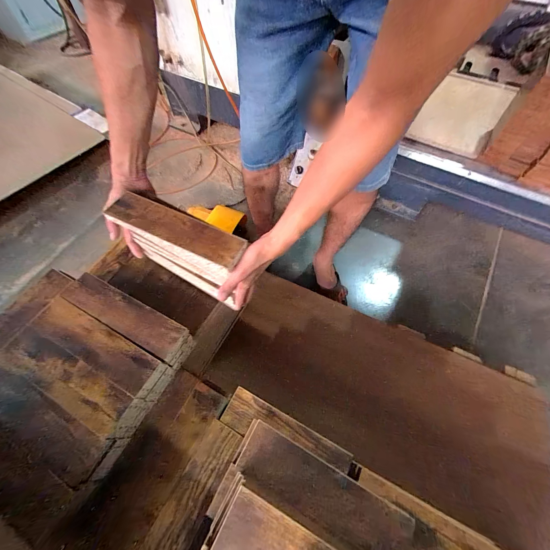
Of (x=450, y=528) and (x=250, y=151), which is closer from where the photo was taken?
(x=450, y=528)

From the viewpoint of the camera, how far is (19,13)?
158.5 centimetres

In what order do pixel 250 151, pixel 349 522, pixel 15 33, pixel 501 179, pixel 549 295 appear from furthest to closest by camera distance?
pixel 15 33 → pixel 549 295 → pixel 501 179 → pixel 250 151 → pixel 349 522

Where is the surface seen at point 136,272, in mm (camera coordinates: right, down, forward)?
(-322, -6, 598)

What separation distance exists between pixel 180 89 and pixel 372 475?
1528 millimetres

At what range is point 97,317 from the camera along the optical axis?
46.2 cm

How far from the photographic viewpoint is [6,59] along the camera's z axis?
167.4cm

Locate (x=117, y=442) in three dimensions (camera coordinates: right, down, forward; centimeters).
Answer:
(-24.6, 26.2, 40.1)

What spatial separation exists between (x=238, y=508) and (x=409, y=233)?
1.064 meters

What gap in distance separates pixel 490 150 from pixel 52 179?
5.842 ft

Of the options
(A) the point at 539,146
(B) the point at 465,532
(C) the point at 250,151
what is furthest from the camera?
(A) the point at 539,146

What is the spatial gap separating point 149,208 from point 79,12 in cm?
211.8

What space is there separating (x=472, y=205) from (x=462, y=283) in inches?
11.45

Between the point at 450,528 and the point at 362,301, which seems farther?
the point at 362,301

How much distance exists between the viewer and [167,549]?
1.159 ft

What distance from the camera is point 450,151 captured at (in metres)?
0.838

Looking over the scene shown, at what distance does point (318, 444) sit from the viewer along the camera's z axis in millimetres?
426

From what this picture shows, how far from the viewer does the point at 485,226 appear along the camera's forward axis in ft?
3.303

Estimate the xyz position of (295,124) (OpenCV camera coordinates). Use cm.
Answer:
(4.8, -34.3, 58.6)

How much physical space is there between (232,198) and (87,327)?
32.22 inches

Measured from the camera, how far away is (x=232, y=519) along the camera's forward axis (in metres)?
0.257

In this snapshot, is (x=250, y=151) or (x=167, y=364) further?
(x=250, y=151)

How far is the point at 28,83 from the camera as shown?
4.586 feet
